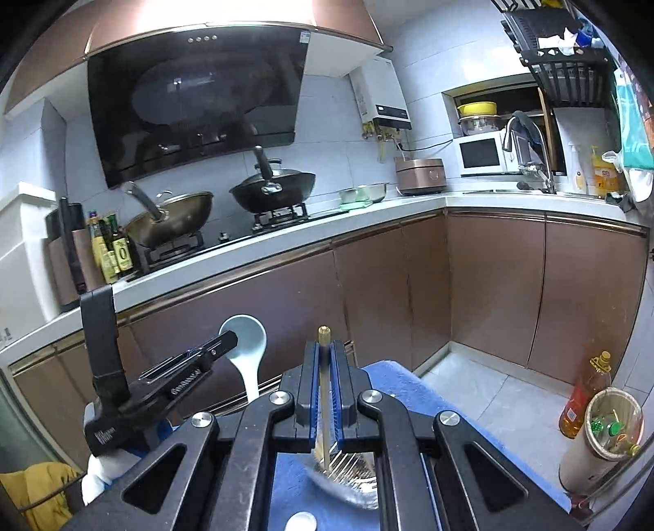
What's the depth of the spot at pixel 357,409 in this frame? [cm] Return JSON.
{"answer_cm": 7.6}
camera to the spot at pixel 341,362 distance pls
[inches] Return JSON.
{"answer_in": 4.0}
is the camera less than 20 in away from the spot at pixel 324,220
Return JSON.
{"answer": false}
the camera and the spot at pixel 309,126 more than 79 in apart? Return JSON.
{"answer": false}
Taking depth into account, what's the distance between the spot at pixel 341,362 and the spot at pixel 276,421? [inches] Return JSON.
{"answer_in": 1.5}
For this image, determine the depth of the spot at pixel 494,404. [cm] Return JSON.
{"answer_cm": 79.2}
